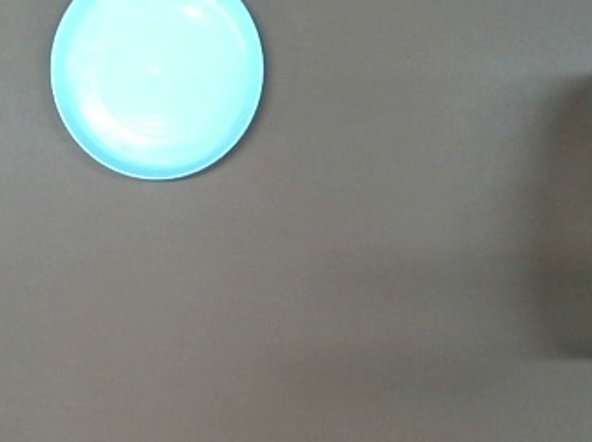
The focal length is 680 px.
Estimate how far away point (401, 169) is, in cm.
61.1
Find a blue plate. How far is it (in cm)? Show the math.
Pixel: (157, 62)
Edges: (51, 69), (262, 69)
Apparent size = 262 - 51 = 211 px
Actual size ~ 18.4 cm
Distance = focal length * actual size / apparent size = 680 * 18.4 / 211 = 59.3 cm
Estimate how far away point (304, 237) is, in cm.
62.5
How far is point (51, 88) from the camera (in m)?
0.612
